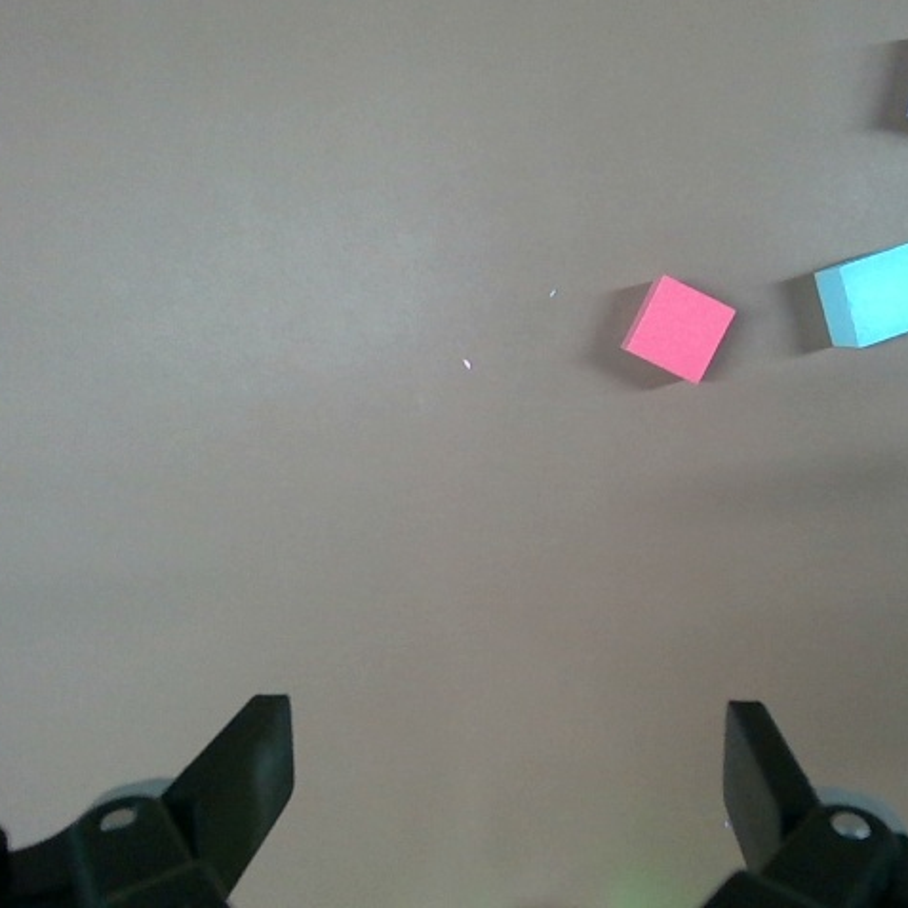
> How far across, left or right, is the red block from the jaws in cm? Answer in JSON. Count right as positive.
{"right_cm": 9.9}
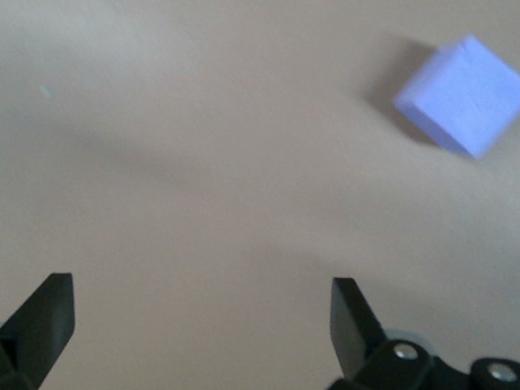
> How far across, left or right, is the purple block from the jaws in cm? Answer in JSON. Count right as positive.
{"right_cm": 17.5}
